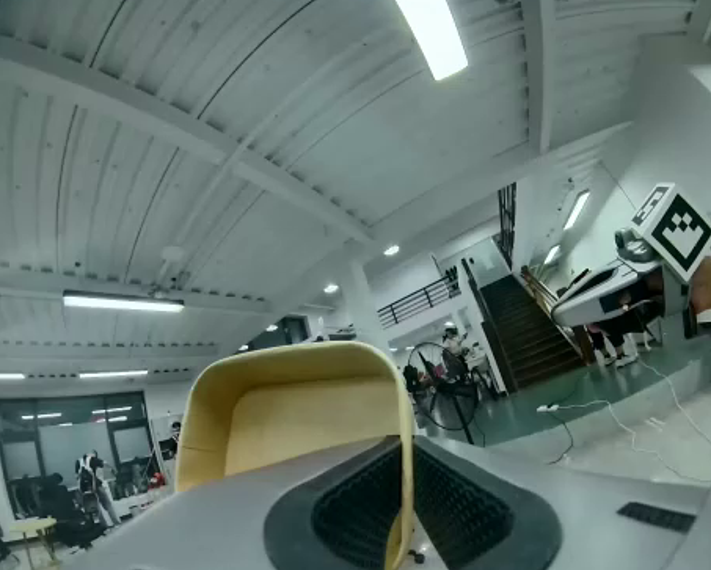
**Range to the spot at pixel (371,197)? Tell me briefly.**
Roughly 2.42 m.

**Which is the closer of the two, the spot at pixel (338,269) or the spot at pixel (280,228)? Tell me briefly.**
Pretty sure it's the spot at pixel (280,228).

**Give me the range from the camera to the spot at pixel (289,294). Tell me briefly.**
3.55 m, roughly.

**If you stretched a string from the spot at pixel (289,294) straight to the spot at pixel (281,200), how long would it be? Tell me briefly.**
roughly 1.68 m

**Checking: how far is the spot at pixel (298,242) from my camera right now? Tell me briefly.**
The spot at pixel (298,242) sits about 2.80 m away.

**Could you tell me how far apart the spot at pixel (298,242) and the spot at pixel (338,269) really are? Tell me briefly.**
I get 0.58 m.

